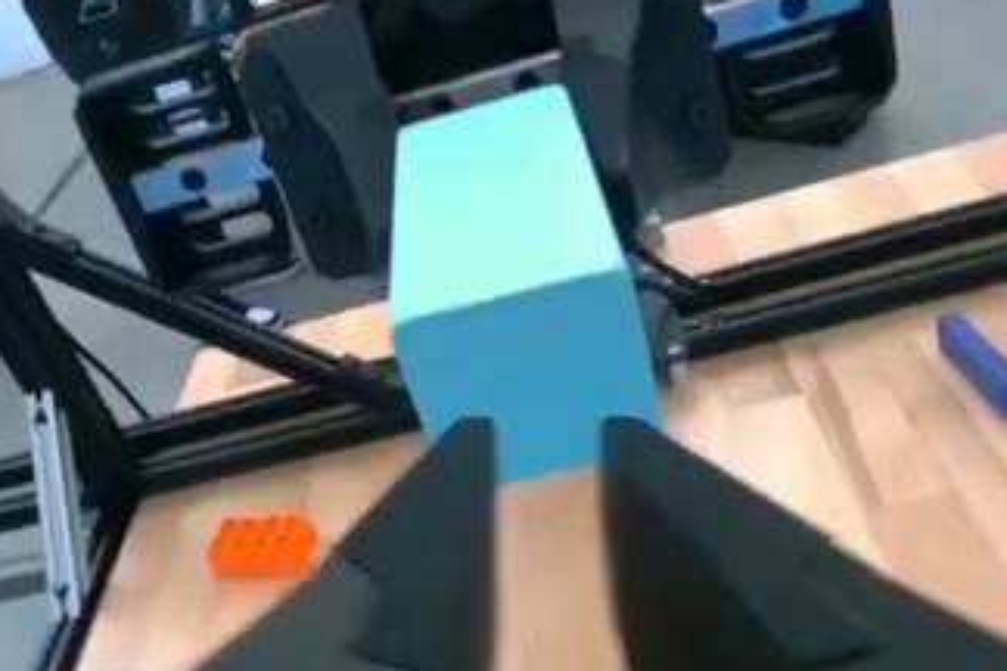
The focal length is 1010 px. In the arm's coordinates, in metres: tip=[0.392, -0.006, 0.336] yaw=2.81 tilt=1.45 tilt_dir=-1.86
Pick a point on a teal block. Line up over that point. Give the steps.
Teal block: pixel (520, 343)
Spot straight below the gripper: below the image
Gap right in the image ≈ -0.003 m
Gap up in the image ≈ 0.016 m
Image right, in the arm's axes = (cos(yaw), sin(yaw)) = (cos(2.81), sin(2.81)) = (-0.946, 0.326)
Image up, in the arm's axes = (-sin(yaw), cos(yaw)) = (-0.326, -0.946)
Move = gap right * image right + gap up * image up = -0.003 * (-0.946, 0.326) + 0.016 * (-0.326, -0.946) = (-0.002, -0.016) m
New position = tip + move = (0.392, -0.006) + (-0.002, -0.016) = (0.390, -0.022) m
Distance to move = sqrt((-0.002)^2 + (-0.016)^2) = 0.016 m
Lined up to begin with (within 0.02 m)? 0.016 < 0.02, so yes
